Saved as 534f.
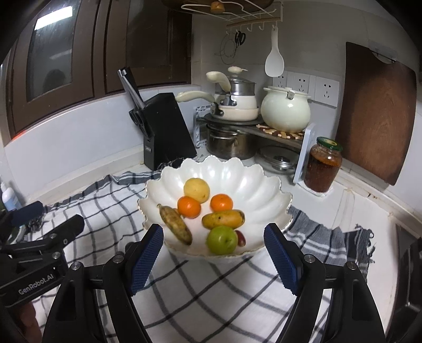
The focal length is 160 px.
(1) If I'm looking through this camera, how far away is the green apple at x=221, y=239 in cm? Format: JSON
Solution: {"estimate_cm": 23.3}
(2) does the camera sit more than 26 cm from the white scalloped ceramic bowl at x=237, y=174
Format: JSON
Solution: {"estimate": true}
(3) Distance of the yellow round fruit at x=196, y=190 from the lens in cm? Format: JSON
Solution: {"estimate_cm": 33.1}
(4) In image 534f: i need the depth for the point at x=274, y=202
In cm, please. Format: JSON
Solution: {"estimate_cm": 32.2}
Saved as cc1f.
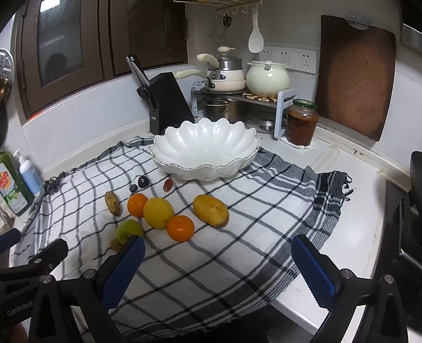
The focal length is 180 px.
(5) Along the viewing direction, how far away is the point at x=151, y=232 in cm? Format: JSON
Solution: {"estimate_cm": 30.4}
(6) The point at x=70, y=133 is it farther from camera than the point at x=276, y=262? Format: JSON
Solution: {"estimate": true}
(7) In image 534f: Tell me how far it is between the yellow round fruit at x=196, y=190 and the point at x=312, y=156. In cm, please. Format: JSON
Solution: {"estimate_cm": 32.4}
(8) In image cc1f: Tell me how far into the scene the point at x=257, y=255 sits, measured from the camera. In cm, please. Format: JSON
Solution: {"estimate_cm": 25.3}
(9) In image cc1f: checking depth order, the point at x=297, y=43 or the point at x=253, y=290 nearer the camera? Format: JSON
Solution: {"estimate": "point at x=253, y=290"}
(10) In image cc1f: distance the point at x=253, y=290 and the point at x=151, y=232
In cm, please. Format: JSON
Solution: {"estimate_cm": 20.5}
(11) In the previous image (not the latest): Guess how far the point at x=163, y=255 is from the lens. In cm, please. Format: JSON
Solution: {"estimate_cm": 25.7}
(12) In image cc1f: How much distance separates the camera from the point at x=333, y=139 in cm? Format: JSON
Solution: {"estimate_cm": 54.6}
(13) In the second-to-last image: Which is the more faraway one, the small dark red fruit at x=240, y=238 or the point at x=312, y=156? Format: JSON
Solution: {"estimate": "point at x=312, y=156"}
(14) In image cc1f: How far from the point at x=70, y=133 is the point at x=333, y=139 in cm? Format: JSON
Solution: {"estimate_cm": 98.6}
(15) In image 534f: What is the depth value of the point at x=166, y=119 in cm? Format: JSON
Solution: {"estimate_cm": 43.3}
